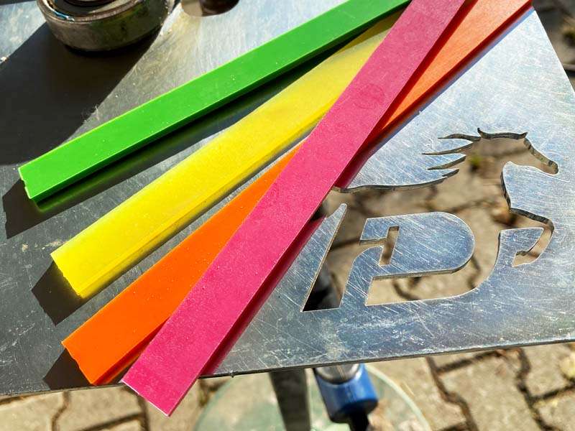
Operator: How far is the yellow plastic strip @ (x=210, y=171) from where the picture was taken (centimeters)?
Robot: 45 centimeters
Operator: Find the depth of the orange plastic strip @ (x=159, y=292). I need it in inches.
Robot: 17 inches
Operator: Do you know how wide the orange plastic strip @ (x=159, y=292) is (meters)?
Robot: 0.02 meters
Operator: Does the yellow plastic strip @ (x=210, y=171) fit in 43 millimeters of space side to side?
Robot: yes
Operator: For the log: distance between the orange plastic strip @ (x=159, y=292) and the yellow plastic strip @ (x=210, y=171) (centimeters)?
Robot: 7 centimeters
